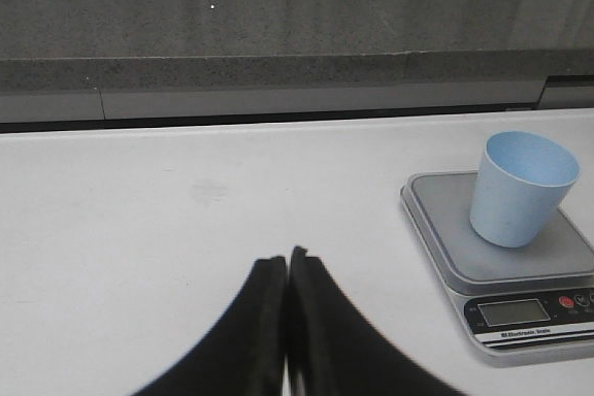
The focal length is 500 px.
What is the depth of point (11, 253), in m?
0.464
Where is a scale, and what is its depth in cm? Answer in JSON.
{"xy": [536, 302], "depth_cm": 42.5}
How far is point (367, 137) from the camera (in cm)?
64.2
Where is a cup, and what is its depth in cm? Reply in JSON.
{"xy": [527, 171], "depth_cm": 45.0}
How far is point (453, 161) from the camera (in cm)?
60.8
